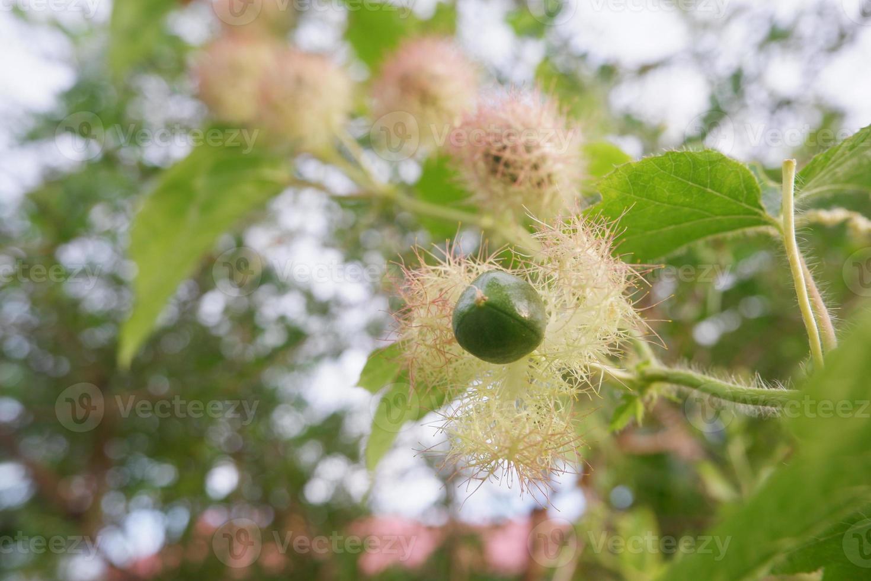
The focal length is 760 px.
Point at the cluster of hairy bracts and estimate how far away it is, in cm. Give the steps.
Pixel: (538, 380)
Edge pixels: (460, 472), (591, 224)
Apparent size = sqrt((591 - 460)^2 + (472 - 224)^2) = 280 px
Real size: about 4.2 cm
Depth = focal length * real size / apparent size = 760 * 4.2 / 280 = 11.4 cm
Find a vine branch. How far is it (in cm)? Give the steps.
Pixel: (798, 261)
Edge pixels: (784, 161), (817, 367)
Apparent size = sqrt((817 - 784)^2 + (367 - 161)^2) = 209 px
Real size: about 2.9 cm
Depth = focal length * real size / apparent size = 760 * 2.9 / 209 = 10.5 cm
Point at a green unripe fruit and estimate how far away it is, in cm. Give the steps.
Pixel: (499, 318)
Edge pixels: (453, 317), (546, 318)
Apparent size = sqrt((546 - 453)^2 + (318 - 317)^2) = 93 px
Real size: about 1.3 cm
Depth = focal length * real size / apparent size = 760 * 1.3 / 93 = 10.6 cm
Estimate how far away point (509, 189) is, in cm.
14.0
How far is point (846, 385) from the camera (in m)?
0.068
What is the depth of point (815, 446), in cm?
6.9
